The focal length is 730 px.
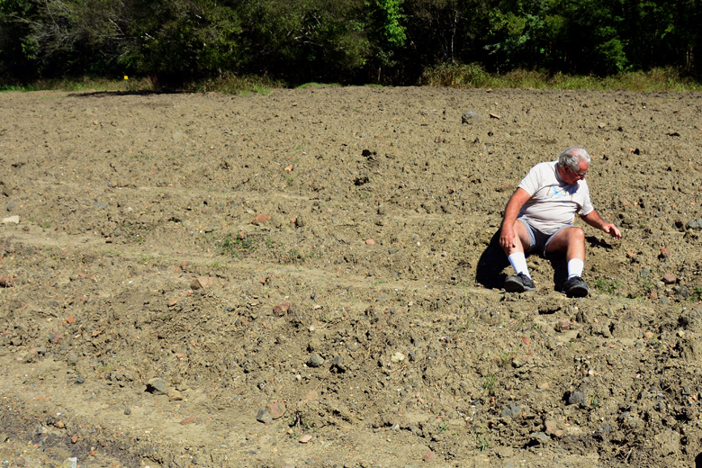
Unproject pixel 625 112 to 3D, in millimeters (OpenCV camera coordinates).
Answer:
(4354, -1928, 11236)

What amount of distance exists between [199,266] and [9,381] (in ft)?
6.19

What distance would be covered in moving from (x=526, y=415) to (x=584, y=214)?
91.6 inches

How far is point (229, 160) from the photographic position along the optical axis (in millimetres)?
10098

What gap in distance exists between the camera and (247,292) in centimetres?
599

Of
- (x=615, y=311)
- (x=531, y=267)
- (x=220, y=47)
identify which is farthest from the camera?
(x=220, y=47)

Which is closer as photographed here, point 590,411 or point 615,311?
point 590,411

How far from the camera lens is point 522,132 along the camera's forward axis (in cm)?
1023

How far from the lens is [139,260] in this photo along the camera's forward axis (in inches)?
272

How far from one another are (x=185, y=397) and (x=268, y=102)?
10.8m

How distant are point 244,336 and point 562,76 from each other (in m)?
18.1

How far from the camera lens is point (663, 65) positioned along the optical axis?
73.2ft

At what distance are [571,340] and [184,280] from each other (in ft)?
10.7

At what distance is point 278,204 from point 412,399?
13.3 ft

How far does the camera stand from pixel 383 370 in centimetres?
484

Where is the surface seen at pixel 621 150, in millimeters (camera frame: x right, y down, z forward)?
(3428, -1057, 8975)

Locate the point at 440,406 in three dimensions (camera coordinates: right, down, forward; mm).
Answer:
(558, 1067, 4527)

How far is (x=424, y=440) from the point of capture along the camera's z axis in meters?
4.31

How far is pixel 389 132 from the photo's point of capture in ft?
35.4

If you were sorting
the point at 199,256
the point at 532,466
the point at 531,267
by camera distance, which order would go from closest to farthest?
the point at 532,466 < the point at 531,267 < the point at 199,256

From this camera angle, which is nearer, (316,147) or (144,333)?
(144,333)

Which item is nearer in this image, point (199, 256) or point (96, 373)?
point (96, 373)

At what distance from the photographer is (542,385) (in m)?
4.48
